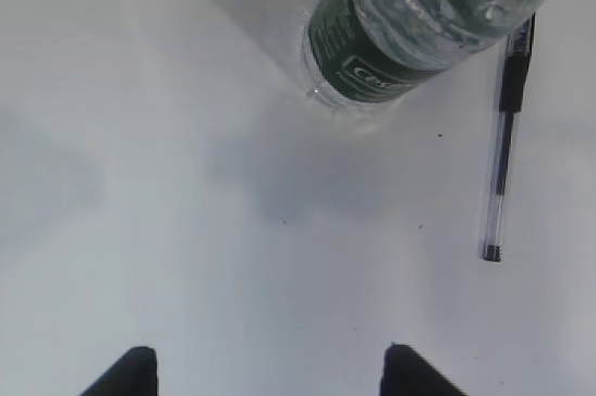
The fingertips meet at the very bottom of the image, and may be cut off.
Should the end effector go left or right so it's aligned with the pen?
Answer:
right
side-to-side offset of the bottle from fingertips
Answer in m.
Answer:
0.038 right
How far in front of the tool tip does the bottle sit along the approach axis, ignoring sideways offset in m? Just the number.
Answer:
0.118
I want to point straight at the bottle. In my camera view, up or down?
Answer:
up
